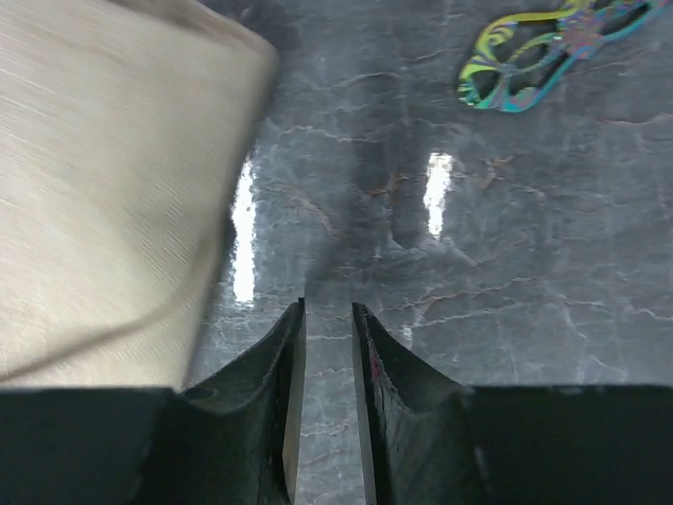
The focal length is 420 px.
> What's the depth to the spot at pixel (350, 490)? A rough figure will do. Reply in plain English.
The spot at pixel (350, 490) sits about 0.20 m away.
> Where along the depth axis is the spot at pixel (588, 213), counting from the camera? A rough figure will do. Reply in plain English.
I'd say 0.14 m.
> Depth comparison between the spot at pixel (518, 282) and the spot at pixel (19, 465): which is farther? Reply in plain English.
Looks like the spot at pixel (518, 282).
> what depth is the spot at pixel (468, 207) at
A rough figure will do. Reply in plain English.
It's 0.14 m away.
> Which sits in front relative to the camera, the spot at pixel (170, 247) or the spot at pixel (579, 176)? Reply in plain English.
the spot at pixel (579, 176)
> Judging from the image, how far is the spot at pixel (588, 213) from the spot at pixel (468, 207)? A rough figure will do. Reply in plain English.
It comes to 0.04 m.
